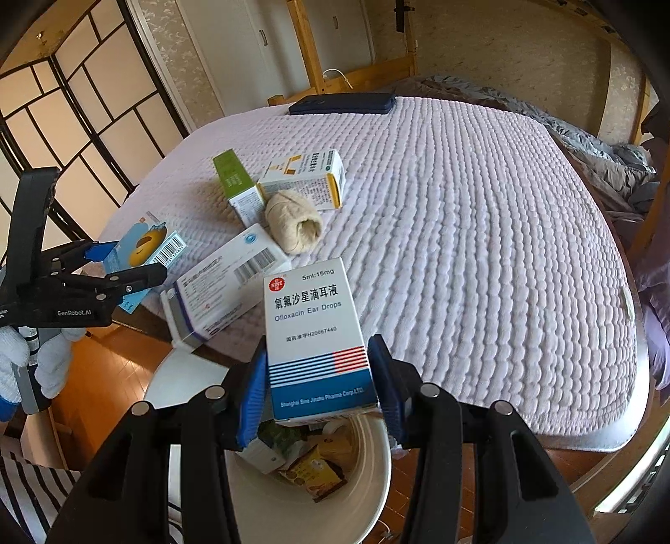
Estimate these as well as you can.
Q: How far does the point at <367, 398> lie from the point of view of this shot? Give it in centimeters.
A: 9.3 centimeters
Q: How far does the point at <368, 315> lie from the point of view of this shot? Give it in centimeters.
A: 16.0 centimeters
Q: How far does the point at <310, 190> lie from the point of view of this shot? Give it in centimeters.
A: 20.0 centimeters
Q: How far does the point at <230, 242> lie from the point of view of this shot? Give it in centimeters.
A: 19.1 centimeters
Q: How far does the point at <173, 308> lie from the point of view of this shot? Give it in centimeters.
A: 16.9 centimeters
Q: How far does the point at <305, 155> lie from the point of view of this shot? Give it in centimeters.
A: 20.5 centimeters
